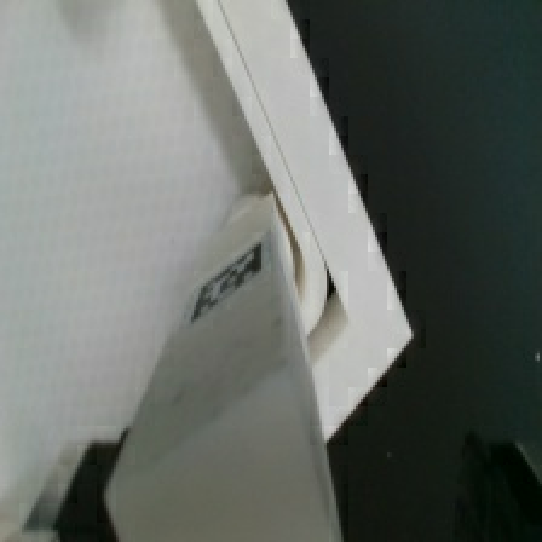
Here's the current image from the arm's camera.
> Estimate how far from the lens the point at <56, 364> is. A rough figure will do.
19cm
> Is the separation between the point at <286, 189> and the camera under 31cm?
yes
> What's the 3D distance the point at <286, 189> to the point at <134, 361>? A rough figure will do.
9cm
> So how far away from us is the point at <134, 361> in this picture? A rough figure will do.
19cm
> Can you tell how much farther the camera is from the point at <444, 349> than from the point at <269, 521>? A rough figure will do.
14cm
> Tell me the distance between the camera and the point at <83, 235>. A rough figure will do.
18cm
